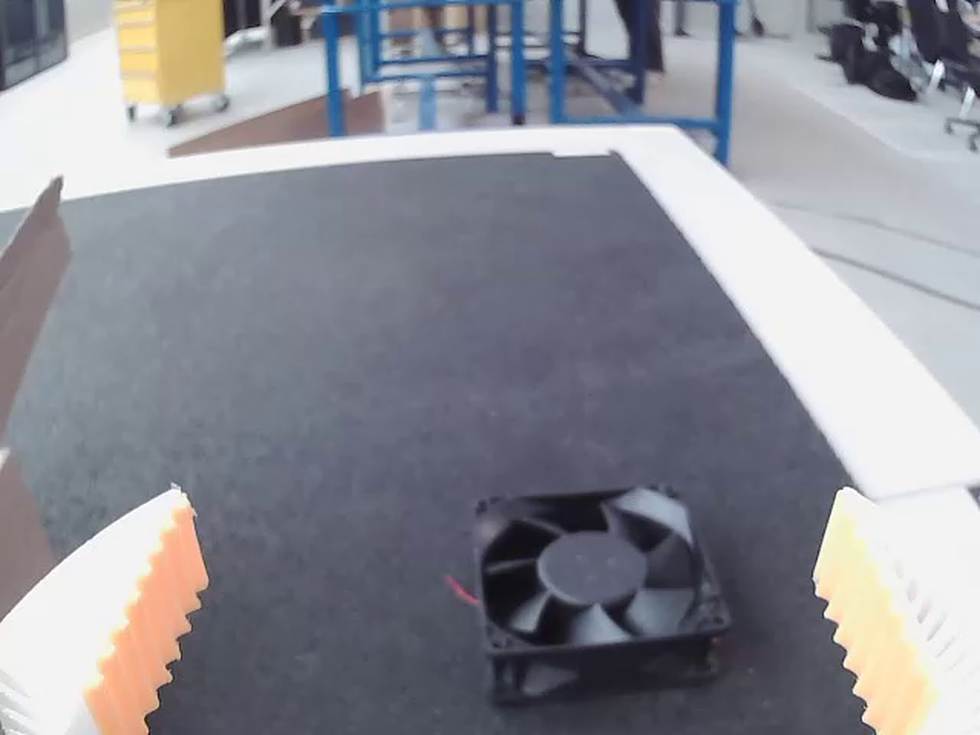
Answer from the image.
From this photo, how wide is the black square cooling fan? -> 9.2 cm.
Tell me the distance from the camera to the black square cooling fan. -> 31.9 cm.
